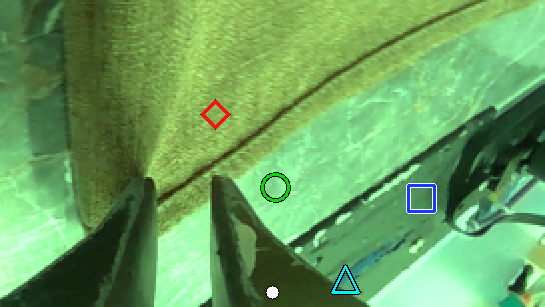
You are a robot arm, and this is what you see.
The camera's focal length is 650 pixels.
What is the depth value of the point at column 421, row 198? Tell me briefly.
Roughly 15.1 in from the viewpoint.
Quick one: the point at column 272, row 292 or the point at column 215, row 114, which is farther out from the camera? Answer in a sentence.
The point at column 215, row 114 is deeper.
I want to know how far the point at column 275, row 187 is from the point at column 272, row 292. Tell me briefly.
Just about 6.4 in.
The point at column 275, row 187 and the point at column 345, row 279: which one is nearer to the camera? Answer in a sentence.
The point at column 275, row 187 sits closer.
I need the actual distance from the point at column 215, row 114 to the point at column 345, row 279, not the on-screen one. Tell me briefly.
Straight line: 8.2 in.
